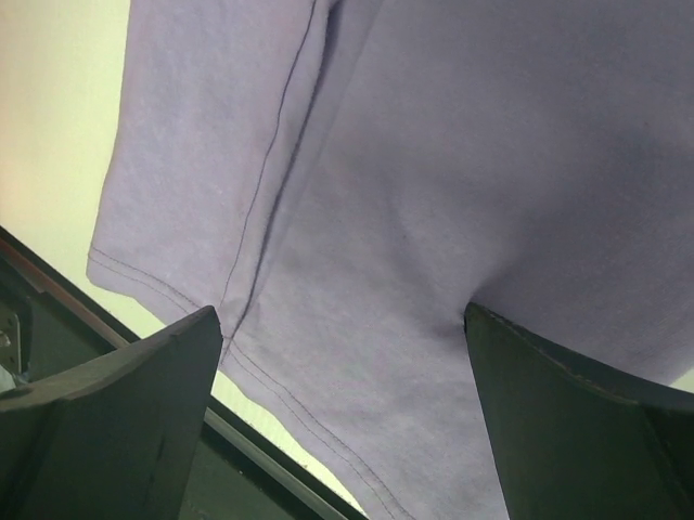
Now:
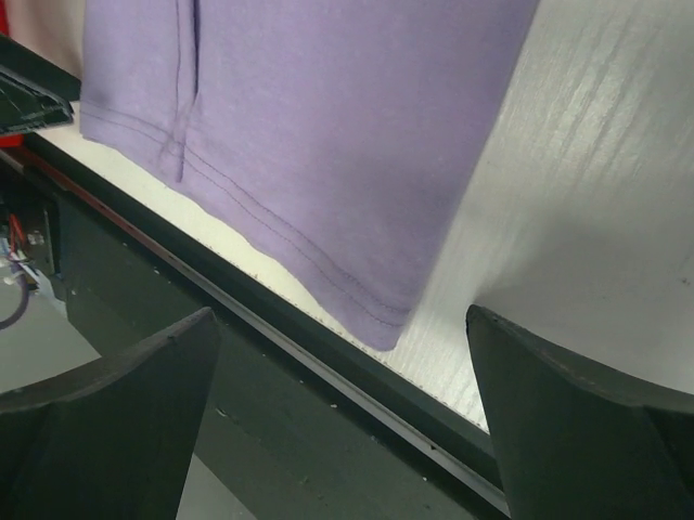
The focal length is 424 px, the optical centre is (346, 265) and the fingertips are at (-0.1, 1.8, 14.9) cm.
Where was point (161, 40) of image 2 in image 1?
[213, 232]
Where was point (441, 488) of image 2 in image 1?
out of view
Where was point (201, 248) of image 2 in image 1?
[234, 420]
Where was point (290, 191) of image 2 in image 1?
[355, 423]
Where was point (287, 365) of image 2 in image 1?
out of view
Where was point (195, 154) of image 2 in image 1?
[246, 355]
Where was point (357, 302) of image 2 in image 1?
out of view
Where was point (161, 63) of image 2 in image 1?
[209, 250]
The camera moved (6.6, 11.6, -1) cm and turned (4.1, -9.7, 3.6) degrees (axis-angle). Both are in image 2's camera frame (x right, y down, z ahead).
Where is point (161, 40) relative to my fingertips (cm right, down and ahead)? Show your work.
In image 1: (213, 232)
Lens distortion: small
With the camera's turn undone = (213, 232) rotated by (-4.1, 9.7, -3.6) degrees = (288, 269)
Shift in y = 269 − 40 = 229 px
Pixels from centre = 269 − 265 = 4 px
Depth = (focal length × move down − pixels from centre × move ahead) ÷ shift = (424 × 11.6 − 4 × (-1)) ÷ 229 = (4918.4 − (-4)) ÷ 229 = 4922.4 ÷ 229 = 21.5 cm
Right of the camera = (x − centre x) × depth ÷ focal length = (161 − 346) × 21.5 ÷ 424 = -9.4 cm
Down from the camera = (y − centre y) × depth ÷ focal length = (40 − 265) × 21.5 ÷ 424 = -11.4 cm
Offset = (right, down, depth) − fingertips = (-9.4, -11.4, 21.5) − (-0.1, 1.8, 14.9) = (-9.3, -13.2, 6.6) cm
Between the fingers? no
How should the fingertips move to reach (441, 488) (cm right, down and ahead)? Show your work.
In image 1: out of view, so can't triangulate
Estimated depth ≈ 18.1 cm
Right of the camera = (x − centre x) × depth ÷ focal length = (441 − 346) × 18.1 ÷ 424 = 4.1 cm
Down from the camera = (y − centre y) × depth ÷ focal length = (488 − 265) × 18.1 ÷ 424 = 9.5 cm
Offset = (right, down, depth) − fingertips = (4.1, 9.5, 18.1) − (-0.1, 1.8, 14.9) = (4.2, 7.7, 3.2) cm
Between the fingers? no
